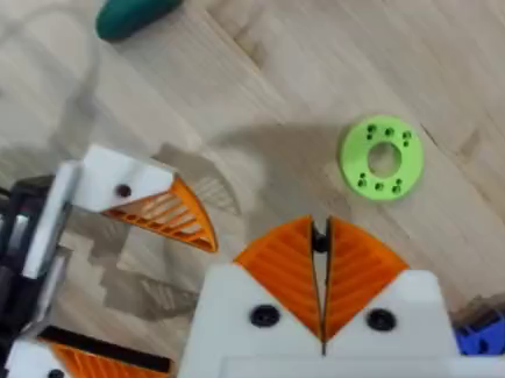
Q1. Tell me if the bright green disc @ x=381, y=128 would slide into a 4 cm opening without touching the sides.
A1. nope

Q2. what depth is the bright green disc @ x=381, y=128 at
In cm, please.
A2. about 43.8 cm

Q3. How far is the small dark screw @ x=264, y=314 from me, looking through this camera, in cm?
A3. about 14.3 cm

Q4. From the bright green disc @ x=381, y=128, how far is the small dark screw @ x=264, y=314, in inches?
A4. about 12.9 in

